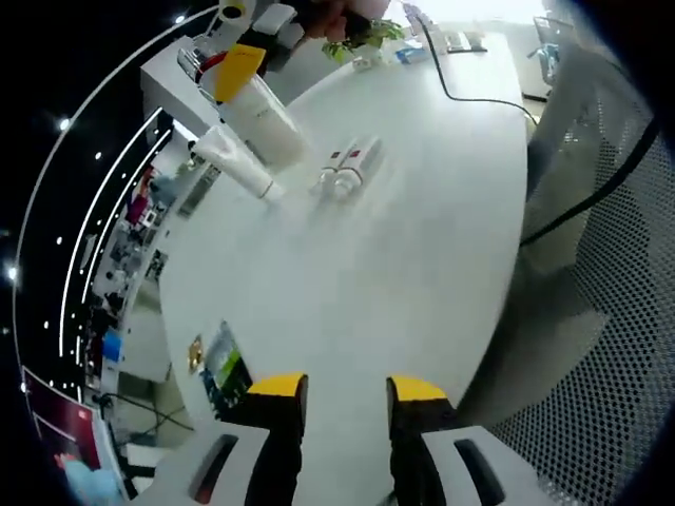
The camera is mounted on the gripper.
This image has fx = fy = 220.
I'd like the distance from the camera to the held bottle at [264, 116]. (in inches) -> Approximately 4.8 in.
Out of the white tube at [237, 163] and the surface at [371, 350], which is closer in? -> The surface at [371, 350], by the look of it.
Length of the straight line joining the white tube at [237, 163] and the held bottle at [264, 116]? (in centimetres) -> About 20.9 cm.
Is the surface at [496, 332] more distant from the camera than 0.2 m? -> no
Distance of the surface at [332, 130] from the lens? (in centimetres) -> Around 42.0 cm.
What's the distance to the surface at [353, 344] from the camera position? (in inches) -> About 7.3 in.
